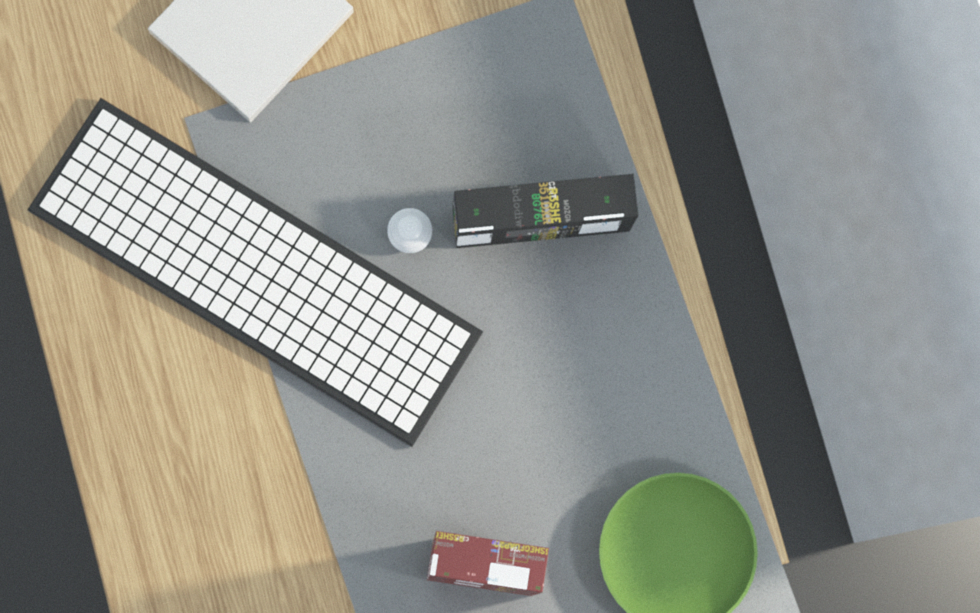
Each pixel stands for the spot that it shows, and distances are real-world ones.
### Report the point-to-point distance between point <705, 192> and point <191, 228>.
3.6 ft

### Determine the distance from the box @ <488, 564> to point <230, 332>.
1.2 ft

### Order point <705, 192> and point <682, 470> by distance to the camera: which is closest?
point <682, 470>

